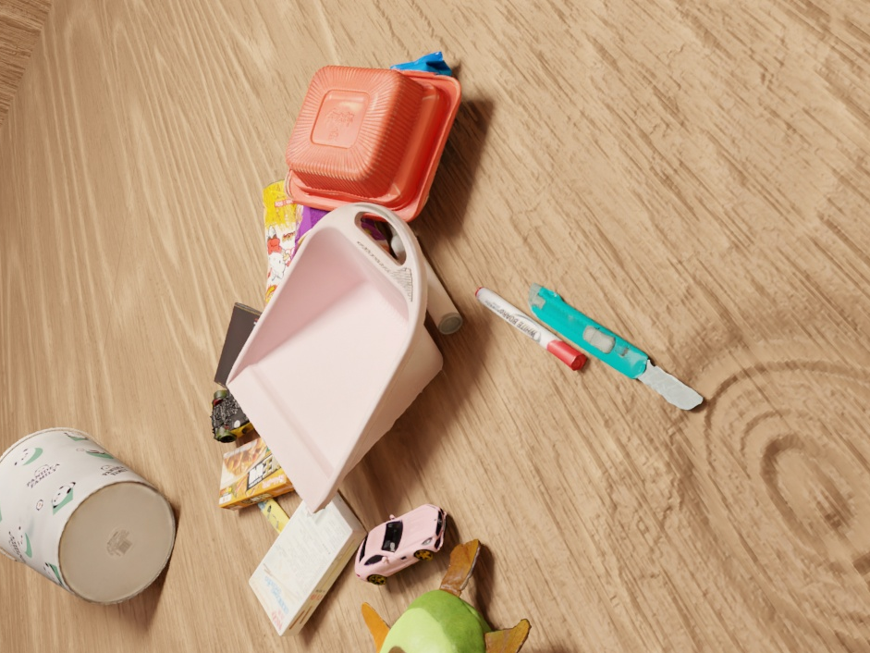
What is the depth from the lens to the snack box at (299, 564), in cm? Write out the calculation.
Edge pixels: (346, 501), (266, 616)
True size across the line of sight ≈ 15.6 cm
Size in pixels = √((346 - 266)² + (616 - 501)²) = 140 px
Focal length ≈ 850 px
Distance = focal length × true size / size in pixels = 850 × 15.6 / 140 = 94.7 cm
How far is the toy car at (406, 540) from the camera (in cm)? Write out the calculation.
Edge pixels: (354, 567), (447, 517)
True size across the line of sight ≈ 10.4 cm
Size in pixels = √((447 - 354)² + (567 - 517)²) = 106 px
Distance = focal length × true size / size in pixels = 850 × 10.4 / 106 = 83.4 cm
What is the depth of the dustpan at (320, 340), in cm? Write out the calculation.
Edge pixels: (419, 246), (259, 435)
True size across the line of sight ≈ 25.6 cm
Size in pixels = √((419 - 259)² + (435 - 246)²) = 248 px
Distance = focal length × true size / size in pixels = 850 × 25.6 / 248 = 87.7 cm
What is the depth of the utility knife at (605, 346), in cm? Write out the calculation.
Edge pixels: (528, 293), (697, 407)
True size across the line of sight ≈ 17.0 cm
Size in pixels = √((697 - 528)² + (407 - 293)²) = 204 px
Distance = focal length × true size / size in pixels = 850 × 17.0 / 204 = 70.8 cm
